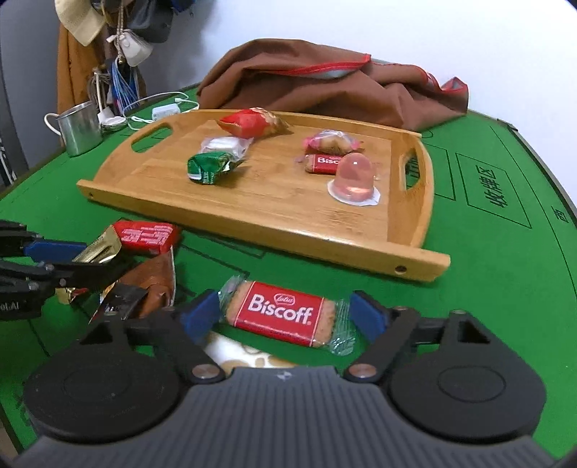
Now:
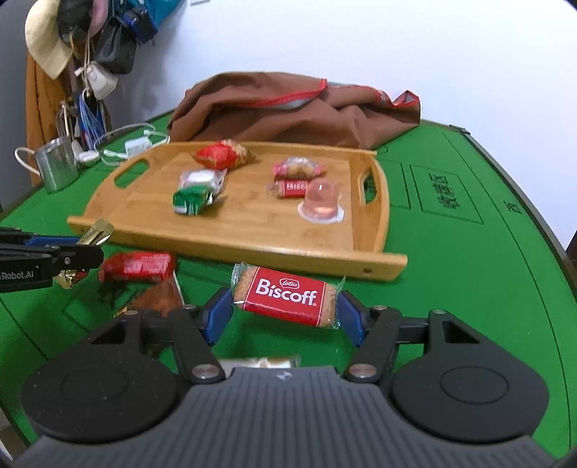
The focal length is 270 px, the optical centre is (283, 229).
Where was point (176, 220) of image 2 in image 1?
[189, 189]
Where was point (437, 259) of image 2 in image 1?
[482, 263]
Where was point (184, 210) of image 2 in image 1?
[198, 178]
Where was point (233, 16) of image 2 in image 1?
out of view
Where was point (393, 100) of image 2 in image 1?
[441, 84]
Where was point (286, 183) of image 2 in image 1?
[317, 157]
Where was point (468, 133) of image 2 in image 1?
[515, 130]
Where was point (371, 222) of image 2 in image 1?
[411, 210]
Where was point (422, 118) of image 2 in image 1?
[469, 108]
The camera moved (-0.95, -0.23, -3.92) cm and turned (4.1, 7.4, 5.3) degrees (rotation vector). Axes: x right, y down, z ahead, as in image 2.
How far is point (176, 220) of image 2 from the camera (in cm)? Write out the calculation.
Match in image 1: (189, 189)
Lens distortion: too large to triangulate
Depth by eye: about 28.0 cm
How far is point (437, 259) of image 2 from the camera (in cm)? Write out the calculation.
Match in image 1: (482, 263)
Lens distortion: too large to triangulate
Depth by eye: about 24.0 cm
